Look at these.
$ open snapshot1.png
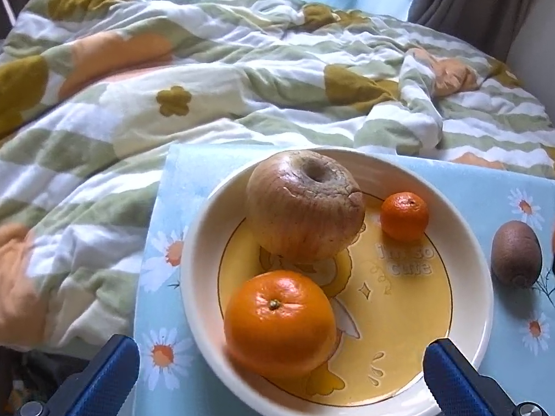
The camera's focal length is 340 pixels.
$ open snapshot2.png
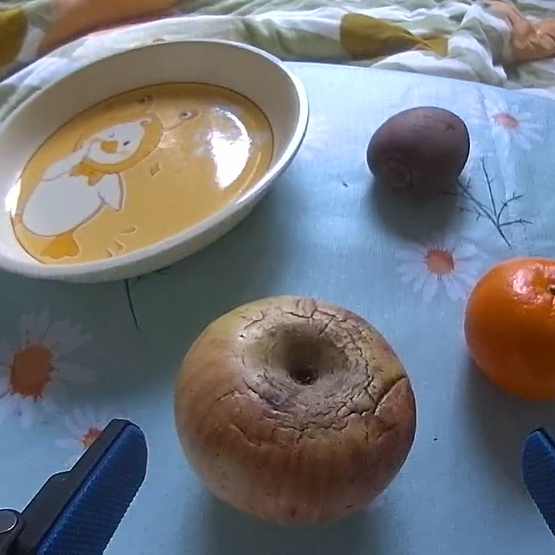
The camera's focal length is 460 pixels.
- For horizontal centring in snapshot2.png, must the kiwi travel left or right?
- Left
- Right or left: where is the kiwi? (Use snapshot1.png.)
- Right
